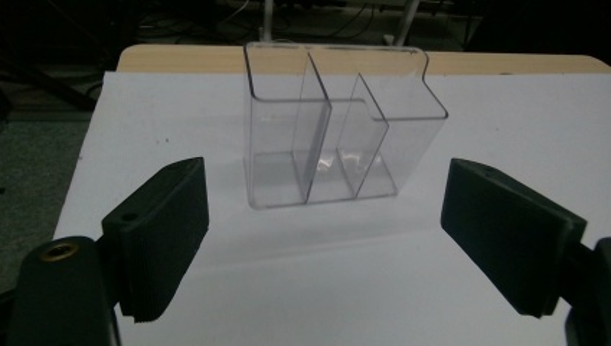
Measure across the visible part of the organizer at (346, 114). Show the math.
Real size ≈ 11.5 cm
Edges: (345, 47), (347, 199)
Apparent size = sqrt((347 - 345)^2 + (199 - 47)^2) = 152 px
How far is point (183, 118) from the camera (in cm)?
28.9
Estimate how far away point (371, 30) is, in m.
1.85
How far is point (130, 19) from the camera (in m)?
1.21
